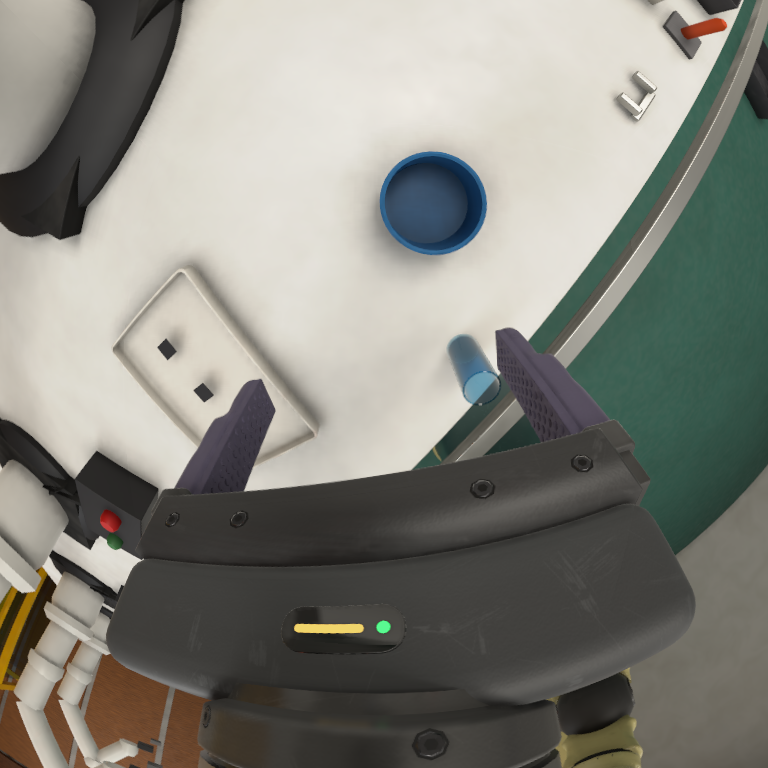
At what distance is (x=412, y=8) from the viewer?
146 mm

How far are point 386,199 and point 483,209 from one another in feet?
0.264

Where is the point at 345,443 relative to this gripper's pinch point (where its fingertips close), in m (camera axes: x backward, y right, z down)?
(-0.221, -0.041, 0.073)

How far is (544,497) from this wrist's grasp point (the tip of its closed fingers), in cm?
10.8

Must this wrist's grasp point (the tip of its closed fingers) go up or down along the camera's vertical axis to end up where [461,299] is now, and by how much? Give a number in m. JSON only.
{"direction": "up", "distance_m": 0.071}

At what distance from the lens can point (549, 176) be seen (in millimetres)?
226

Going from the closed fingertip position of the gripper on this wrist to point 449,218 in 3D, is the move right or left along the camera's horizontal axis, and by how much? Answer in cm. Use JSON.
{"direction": "right", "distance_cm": 5.7}

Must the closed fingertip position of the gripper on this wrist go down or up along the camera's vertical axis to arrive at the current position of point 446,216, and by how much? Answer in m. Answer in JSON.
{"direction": "up", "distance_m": 0.132}

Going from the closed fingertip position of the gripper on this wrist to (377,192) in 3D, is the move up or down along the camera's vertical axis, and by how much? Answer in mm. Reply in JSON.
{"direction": "up", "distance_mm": 150}

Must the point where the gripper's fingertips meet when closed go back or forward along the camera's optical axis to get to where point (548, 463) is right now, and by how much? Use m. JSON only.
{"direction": "back", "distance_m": 0.095}

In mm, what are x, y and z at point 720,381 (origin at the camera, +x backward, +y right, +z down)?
(-1251, 2004, -15)

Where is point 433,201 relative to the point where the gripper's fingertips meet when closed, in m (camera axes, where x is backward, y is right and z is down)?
(-0.087, 0.043, -0.143)

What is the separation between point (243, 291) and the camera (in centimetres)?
28.0

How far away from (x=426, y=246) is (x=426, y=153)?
0.242 ft

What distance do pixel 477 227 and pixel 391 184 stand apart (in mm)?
80

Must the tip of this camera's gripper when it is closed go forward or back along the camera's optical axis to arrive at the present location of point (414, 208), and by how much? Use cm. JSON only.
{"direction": "forward", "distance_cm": 9.1}

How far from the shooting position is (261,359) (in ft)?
1.007

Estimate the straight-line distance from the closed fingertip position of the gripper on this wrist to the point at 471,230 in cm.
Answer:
14.3

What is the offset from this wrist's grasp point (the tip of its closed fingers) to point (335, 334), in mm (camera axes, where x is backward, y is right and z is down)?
(-152, -42, -41)

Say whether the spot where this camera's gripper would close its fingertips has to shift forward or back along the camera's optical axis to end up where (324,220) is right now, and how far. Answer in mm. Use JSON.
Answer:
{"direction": "forward", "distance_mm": 98}
